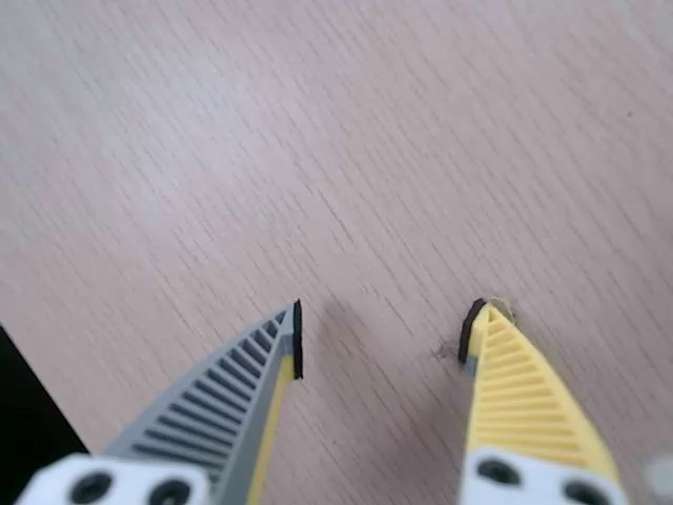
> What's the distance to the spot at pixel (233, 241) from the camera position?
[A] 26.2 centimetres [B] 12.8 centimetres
B
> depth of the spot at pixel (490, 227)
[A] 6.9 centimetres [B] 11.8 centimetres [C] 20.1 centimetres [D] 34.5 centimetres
B
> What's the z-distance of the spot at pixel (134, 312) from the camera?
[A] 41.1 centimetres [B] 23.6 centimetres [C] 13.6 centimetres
C
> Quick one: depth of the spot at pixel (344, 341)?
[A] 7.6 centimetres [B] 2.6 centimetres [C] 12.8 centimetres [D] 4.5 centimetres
C
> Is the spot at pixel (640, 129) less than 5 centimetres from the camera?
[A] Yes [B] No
B
